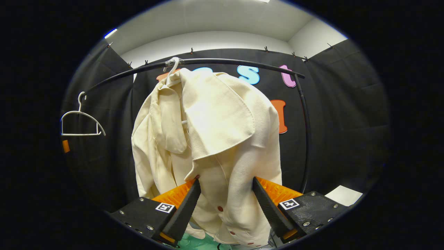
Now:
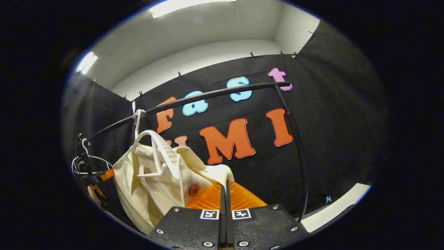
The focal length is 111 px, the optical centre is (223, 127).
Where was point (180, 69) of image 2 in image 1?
[192, 46]
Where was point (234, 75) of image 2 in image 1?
[245, 62]
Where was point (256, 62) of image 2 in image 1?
[269, 56]
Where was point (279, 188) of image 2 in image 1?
hidden
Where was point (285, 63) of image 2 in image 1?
[294, 63]
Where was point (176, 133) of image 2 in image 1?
hidden
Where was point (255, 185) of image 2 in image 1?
hidden
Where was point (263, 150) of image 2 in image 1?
hidden
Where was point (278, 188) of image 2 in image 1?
hidden
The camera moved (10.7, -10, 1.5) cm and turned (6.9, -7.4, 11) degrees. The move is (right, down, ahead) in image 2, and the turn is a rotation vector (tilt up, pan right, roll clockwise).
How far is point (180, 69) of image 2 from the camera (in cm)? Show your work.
Match in image 1: (192, 46)
Lens distortion: too large to triangulate
Depth ≈ 125.3 cm
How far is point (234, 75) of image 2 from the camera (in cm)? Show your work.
Match in image 1: (245, 62)
Lens distortion: too large to triangulate
Depth ≈ 96.7 cm
